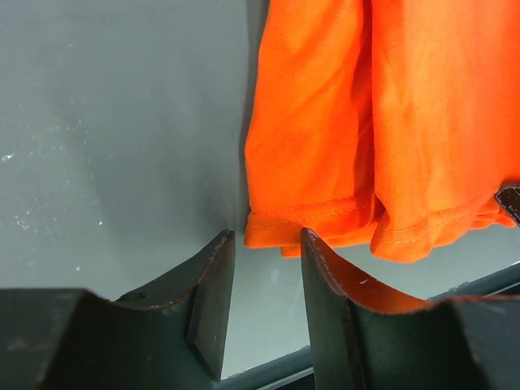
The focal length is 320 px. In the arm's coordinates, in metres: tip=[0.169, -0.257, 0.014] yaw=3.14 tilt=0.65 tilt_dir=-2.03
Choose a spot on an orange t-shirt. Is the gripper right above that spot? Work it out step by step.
Orange t-shirt: pixel (383, 137)
Going straight down, the gripper lands at: (266, 236)
Offset right in the image ≈ 0.043 m
Offset up in the image ≈ 0.047 m
Image right, in the arm's axes = (cos(yaw), sin(yaw)) = (cos(3.14), sin(3.14)) = (-1.000, 0.002)
Image up, in the arm's axes = (-sin(yaw), cos(yaw)) = (-0.002, -1.000)
Move = offset right * image right + offset up * image up = 0.043 * (-1.000, 0.002) + 0.047 * (-0.002, -1.000) = (-0.043, -0.047) m
Goal = tip + move = (0.169, -0.257) + (-0.043, -0.047) = (0.126, -0.304) m
Distance to move = sqrt((-0.043)^2 + (-0.047)^2) = 0.064 m
Lined up (within 0.02 m)? 0.064 >= 0.02, so no
